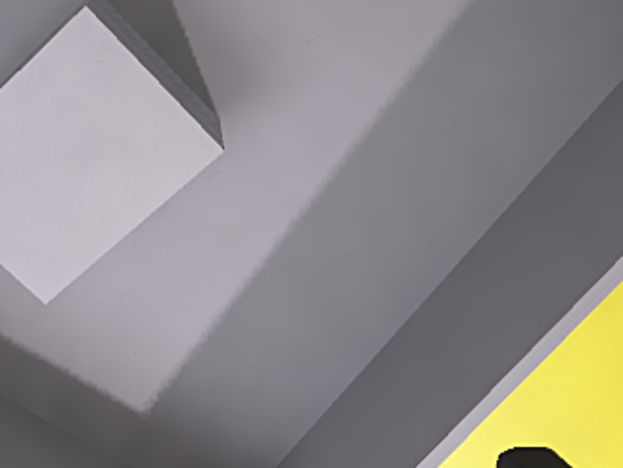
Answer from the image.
Could you tell me how far apart the block @ x=71, y=150 and the bin @ x=349, y=45 really are, in centimeters? A rough figure will do.
9 cm.
Let me know the depth of point x=315, y=77. I need it in centimeters. A rough figure will do.
26 cm.
Point x=315, y=77 is how far from point x=388, y=236, in centimeters? A rough figure will do.
6 cm.
I'd like the distance from the camera to the block @ x=71, y=150. I need it in centimeters. A rough figure will do.
23 cm.
Find the distance between point x=0, y=282 and the camera. I need it in centimeters. A rough figure will do.
27 cm.
